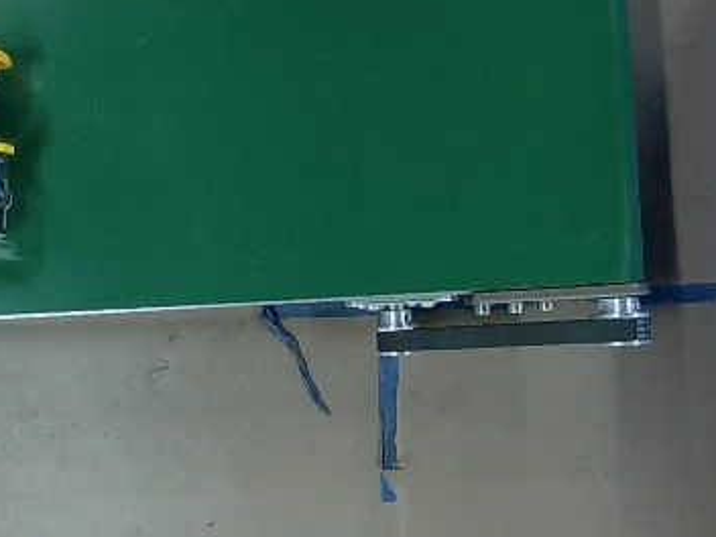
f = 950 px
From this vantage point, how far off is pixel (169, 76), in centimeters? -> 42.1 cm.
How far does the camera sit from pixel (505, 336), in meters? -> 0.426 m.
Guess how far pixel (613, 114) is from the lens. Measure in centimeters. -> 42.5 cm.
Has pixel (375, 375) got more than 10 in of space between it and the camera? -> Yep.
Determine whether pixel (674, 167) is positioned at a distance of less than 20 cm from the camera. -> Nope.
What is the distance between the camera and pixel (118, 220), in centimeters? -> 41.6 cm.
